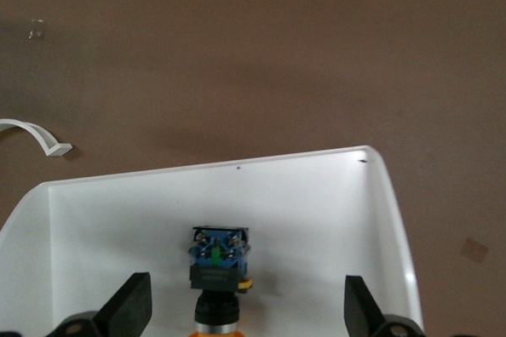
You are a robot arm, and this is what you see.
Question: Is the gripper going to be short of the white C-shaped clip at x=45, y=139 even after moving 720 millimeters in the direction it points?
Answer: No.

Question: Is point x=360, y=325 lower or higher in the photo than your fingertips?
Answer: In the photo, point x=360, y=325 appears lower than the fingertips.

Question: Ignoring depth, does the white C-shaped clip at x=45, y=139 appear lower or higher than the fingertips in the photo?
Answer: In the photo, the white C-shaped clip at x=45, y=139 appears higher than the fingertips.

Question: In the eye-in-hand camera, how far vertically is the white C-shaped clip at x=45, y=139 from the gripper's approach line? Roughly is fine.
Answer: A correction of 56 millimeters up.

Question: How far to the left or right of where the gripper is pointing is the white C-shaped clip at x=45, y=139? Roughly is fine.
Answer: Roughly 308 millimeters left.

